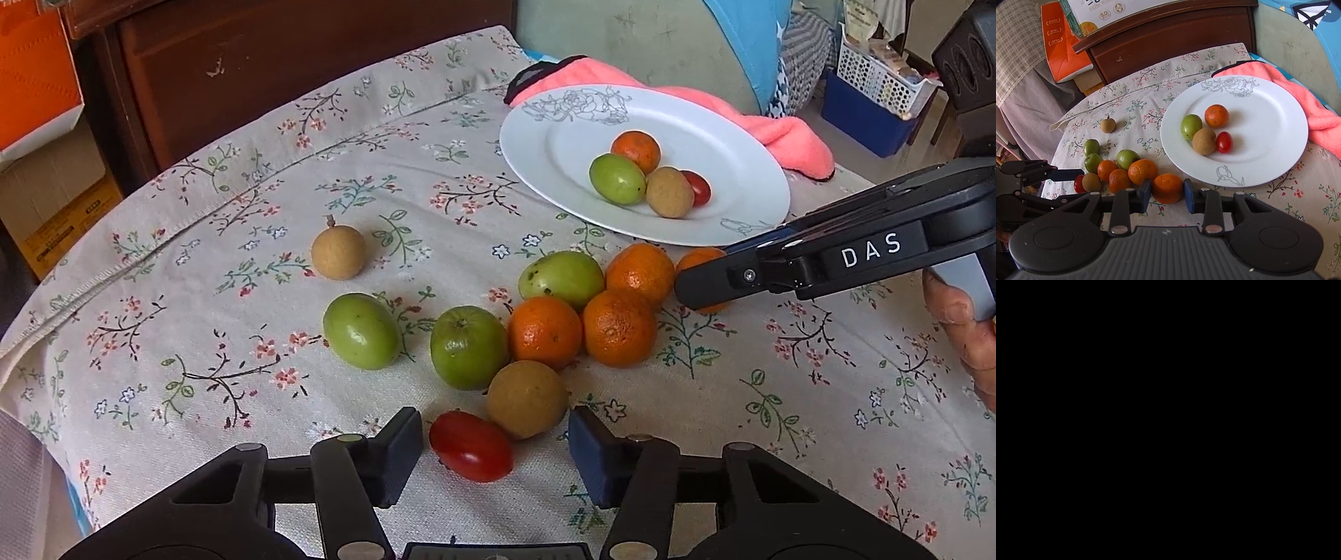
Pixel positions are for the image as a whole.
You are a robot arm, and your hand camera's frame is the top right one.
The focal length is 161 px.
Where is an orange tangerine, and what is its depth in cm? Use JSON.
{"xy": [1167, 188], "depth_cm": 12.9}
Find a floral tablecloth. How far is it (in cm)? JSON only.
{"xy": [1298, 205], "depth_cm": 11.2}
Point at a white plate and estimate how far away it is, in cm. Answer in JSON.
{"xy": [1265, 163], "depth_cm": 14.0}
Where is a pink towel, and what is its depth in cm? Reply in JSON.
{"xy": [1298, 92], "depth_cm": 17.4}
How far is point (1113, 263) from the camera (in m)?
0.04
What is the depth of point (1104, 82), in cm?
40.3
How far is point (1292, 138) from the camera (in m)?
0.14
